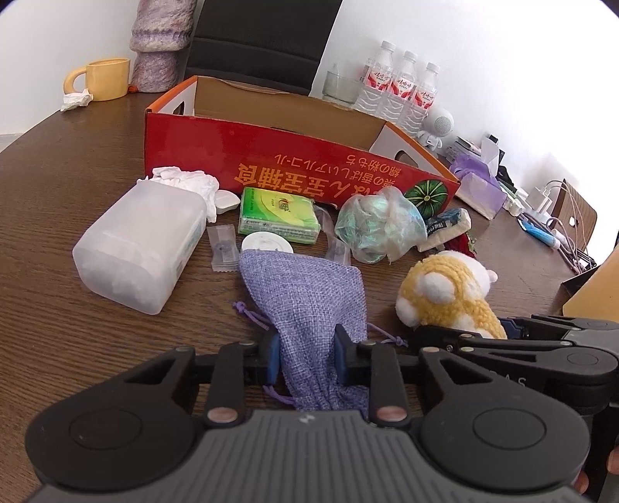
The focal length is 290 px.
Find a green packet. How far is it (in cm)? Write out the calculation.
Pixel: (286, 215)
Opposite edges: (240, 209), (318, 221)
Span in the image = sqrt((318 - 240)^2 + (221 - 209)^2) = 79 px
True span: about 6.6 cm
Distance from the camera = focal length * true span / span in the image = 290 * 6.6 / 79 = 24.2 cm
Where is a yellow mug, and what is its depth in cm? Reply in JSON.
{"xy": [106, 76], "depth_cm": 35.7}
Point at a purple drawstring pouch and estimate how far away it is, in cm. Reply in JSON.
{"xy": [304, 294], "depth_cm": 15.9}
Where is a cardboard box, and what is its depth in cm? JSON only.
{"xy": [248, 135], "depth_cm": 22.0}
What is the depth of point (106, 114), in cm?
34.6
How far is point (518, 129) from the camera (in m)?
0.68
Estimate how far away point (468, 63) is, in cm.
54.8
